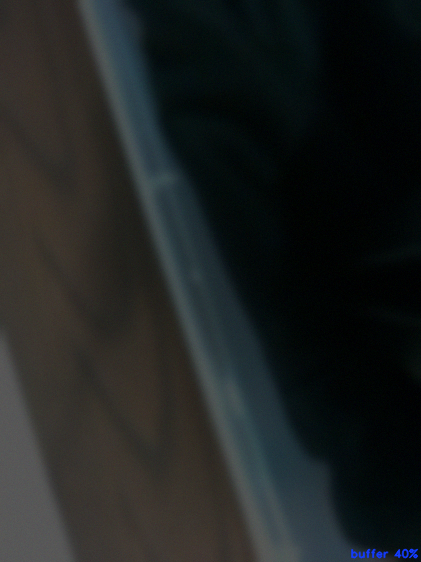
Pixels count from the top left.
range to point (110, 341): 10 inches
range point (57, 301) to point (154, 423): 4 inches
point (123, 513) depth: 10 inches
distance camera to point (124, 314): 10 inches
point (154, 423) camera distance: 9 inches
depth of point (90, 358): 10 inches
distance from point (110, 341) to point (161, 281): 2 inches
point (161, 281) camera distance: 9 inches
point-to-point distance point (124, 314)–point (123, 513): 5 inches
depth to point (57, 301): 11 inches
